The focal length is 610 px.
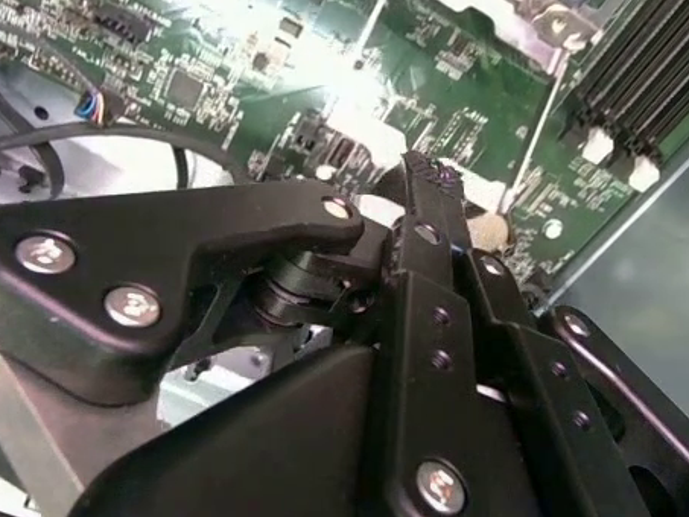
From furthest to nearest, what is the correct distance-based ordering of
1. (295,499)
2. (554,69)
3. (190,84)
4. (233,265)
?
(190,84) → (554,69) → (233,265) → (295,499)

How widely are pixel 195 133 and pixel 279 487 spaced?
183mm

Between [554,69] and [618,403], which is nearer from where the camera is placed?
[618,403]

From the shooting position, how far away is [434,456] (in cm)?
6.6

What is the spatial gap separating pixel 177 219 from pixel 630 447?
0.272 ft

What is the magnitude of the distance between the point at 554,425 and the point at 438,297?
0.03 m

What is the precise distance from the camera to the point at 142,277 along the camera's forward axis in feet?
0.25

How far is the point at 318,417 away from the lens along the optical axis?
0.240 feet

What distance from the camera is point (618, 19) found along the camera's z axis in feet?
0.60

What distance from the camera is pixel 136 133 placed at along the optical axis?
21.8cm

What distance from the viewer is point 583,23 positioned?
0.597 ft

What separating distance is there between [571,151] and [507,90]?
34 millimetres

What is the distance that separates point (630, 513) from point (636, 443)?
33 millimetres

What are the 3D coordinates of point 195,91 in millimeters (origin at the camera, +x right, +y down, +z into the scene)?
(-53, -59, 215)

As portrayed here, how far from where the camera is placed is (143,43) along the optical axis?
0.21m

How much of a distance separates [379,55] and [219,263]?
0.13m

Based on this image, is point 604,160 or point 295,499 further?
point 604,160

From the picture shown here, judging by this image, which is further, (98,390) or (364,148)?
(364,148)

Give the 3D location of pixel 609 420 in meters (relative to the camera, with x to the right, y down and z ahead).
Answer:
(0.047, 0.028, 0.105)

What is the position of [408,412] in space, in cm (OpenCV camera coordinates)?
(0.7, 1.8, 7.0)

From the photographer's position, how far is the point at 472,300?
0.378ft

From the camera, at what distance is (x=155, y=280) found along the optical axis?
7.6 cm

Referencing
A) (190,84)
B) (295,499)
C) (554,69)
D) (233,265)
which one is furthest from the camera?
(190,84)
